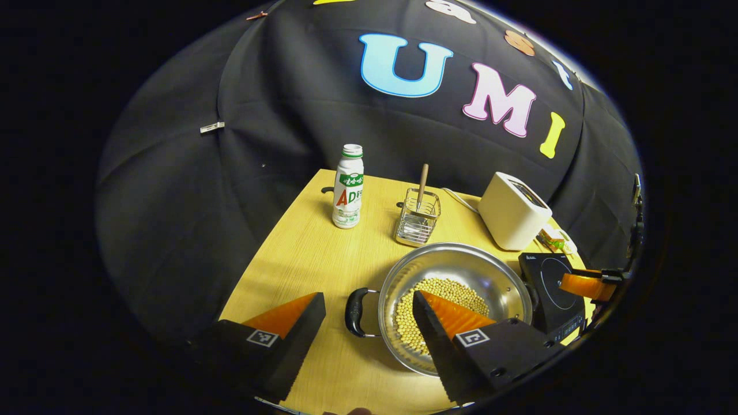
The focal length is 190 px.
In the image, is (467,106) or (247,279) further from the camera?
(467,106)

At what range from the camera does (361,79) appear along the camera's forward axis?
47.8cm

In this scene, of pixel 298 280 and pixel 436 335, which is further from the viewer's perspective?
pixel 298 280

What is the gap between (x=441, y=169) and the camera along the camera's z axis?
70.7 centimetres

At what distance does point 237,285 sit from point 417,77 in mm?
817

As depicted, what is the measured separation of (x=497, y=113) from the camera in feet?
1.708

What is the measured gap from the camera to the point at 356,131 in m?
0.607

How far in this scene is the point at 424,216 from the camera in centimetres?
34.0

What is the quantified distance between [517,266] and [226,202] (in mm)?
1014

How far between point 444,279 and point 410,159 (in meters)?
0.533

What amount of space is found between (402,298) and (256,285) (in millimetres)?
245

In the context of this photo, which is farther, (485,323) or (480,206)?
(480,206)

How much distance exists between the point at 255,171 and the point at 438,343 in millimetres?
804

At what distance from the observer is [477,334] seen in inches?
2.56

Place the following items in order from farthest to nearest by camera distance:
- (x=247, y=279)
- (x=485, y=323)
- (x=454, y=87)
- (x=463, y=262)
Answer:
(x=454, y=87) > (x=463, y=262) > (x=247, y=279) > (x=485, y=323)

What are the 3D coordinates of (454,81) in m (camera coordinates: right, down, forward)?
(0.316, -0.545, 0.465)

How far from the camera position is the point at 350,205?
37.7 cm

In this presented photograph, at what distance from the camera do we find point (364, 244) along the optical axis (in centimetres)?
38.3

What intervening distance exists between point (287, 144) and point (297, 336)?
69.6 centimetres

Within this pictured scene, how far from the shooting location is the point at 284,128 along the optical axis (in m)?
0.568

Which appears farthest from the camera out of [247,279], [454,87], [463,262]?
[454,87]

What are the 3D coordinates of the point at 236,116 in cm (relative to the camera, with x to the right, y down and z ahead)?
(-51.4, -41.5, 48.5)

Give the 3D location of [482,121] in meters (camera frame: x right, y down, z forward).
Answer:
(0.459, -0.409, 0.560)
